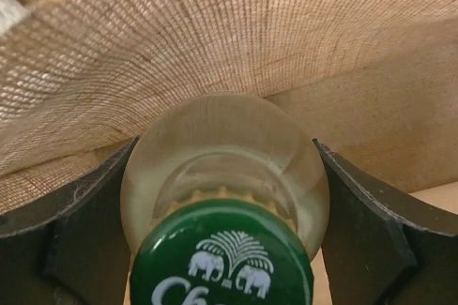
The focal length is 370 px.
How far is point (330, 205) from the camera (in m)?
0.112
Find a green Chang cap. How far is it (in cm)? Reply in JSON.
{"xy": [221, 263], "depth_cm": 7.8}
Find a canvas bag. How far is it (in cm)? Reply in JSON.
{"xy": [363, 1], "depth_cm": 15.3}
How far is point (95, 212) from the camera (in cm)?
9.0
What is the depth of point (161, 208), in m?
0.098
